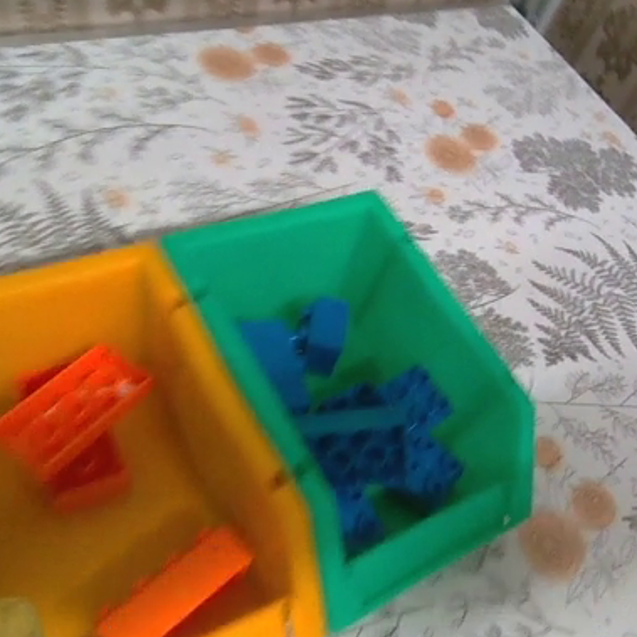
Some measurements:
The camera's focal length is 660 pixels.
Pushing it toward the image centre, which direction does the red-orange lego at (165, 600) go: left or right?
right

If each object's y is its pixel distance from the top edge of the image, which is farther from zero, the red-orange lego at (165, 600) or the blue lego at (269, 336)?
the red-orange lego

Sliding the red-orange lego at (165, 600) toward the blue lego at (269, 336)? Push it left or right, as the camera sees it?
right

Would the red-orange lego at (165, 600) overhang the gripper more than the green bin at (261, 266) does?
no

Sweeping a ruler's edge bottom-to-top across the picture, which object does it meet first, the red-orange lego at (165, 600) or the blue lego at (269, 336)?
the red-orange lego

Claim one says the green bin at (261, 266) is the smaller object; claim two says the red-orange lego at (165, 600) is the smaller object. Which is wrong, claim two or claim one?
claim one

